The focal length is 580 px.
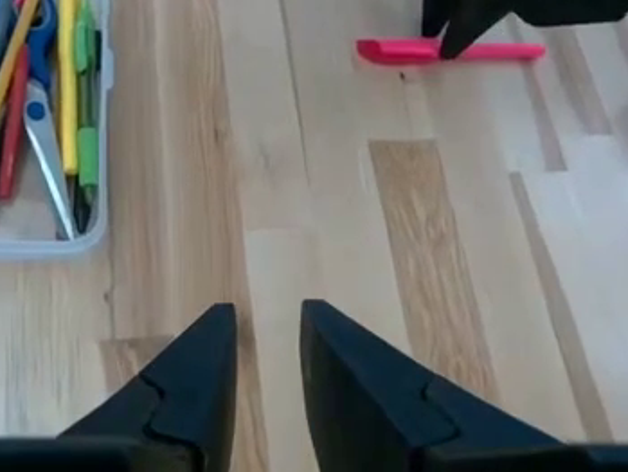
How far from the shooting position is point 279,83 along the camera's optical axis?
38.3 cm

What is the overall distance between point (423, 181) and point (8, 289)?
0.842 feet

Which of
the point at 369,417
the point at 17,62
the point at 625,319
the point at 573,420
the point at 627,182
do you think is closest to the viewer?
the point at 369,417

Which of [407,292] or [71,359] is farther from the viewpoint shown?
[407,292]

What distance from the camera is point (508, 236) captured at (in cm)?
38.5

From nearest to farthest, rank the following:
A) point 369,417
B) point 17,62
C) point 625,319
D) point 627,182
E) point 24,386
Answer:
point 369,417 < point 24,386 < point 17,62 < point 625,319 < point 627,182

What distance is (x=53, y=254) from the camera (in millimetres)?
294

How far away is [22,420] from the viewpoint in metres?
0.272

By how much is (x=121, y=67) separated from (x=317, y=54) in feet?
0.433

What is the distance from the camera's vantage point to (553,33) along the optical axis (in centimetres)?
46.0

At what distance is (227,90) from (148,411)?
330 millimetres

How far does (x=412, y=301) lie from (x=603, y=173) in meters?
0.171

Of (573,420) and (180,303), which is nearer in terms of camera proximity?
(180,303)

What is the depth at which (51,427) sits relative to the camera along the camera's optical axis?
10.80 inches

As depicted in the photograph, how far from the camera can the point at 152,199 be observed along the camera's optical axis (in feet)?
1.087

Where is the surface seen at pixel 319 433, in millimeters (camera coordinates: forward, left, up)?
(93, 0, -31)

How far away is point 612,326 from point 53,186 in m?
0.338

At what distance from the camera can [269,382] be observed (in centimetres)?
31.2

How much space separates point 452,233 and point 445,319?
0.056m

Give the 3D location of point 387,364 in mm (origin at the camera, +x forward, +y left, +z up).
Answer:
(81, -9, -17)

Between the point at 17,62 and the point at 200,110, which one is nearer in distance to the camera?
the point at 17,62

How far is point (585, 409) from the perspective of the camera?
1.168ft

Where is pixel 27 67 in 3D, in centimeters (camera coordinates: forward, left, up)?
(31.2, 16.4, 9.7)
